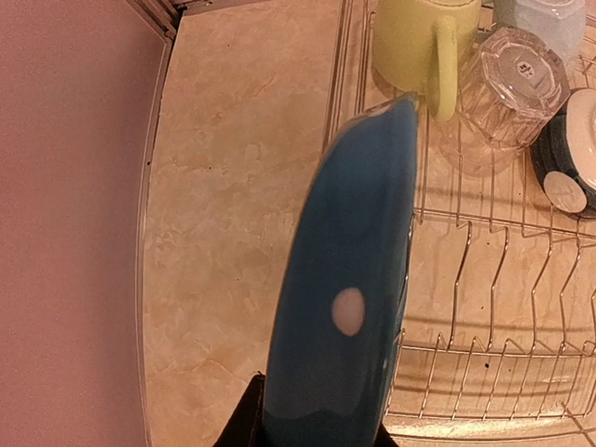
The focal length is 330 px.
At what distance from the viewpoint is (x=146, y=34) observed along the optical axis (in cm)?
35.3

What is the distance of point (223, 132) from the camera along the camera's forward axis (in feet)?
1.033

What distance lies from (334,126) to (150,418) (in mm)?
371

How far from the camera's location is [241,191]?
1.000 feet

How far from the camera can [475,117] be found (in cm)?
18.5

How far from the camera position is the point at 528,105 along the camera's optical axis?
154 mm

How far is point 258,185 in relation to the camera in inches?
11.90

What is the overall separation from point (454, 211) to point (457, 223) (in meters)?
0.010

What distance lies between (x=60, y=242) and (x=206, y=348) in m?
0.175

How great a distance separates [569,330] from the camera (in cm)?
23.1

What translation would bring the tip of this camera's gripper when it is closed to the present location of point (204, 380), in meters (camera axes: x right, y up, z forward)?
(-0.096, -0.106, 0.202)

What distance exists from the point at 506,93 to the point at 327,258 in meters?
0.172

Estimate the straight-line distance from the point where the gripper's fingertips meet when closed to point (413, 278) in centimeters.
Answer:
19.9

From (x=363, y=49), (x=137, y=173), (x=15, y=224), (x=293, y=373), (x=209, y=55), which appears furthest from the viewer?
(x=137, y=173)

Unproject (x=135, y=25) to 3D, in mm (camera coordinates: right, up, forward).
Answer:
(-207, 251, 328)

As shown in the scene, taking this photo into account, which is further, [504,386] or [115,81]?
[115,81]

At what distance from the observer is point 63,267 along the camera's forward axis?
25.4 cm

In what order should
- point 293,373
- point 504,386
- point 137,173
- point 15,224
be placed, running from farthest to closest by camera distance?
1. point 137,173
2. point 504,386
3. point 15,224
4. point 293,373

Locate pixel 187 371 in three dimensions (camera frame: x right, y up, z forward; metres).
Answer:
(-0.113, -0.150, 0.300)

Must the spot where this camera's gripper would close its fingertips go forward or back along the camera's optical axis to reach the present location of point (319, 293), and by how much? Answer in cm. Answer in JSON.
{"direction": "back", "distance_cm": 3.1}

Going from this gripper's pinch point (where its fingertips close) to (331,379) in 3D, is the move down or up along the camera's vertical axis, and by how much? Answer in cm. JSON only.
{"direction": "up", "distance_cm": 2.2}

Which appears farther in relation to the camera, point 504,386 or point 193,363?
point 193,363

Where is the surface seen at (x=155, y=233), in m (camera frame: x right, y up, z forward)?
(-0.149, -0.009, 0.321)

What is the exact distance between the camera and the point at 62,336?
24.5 centimetres

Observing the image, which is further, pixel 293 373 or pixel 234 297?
pixel 234 297

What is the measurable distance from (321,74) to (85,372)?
15.30 inches

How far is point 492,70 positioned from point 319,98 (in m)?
0.171
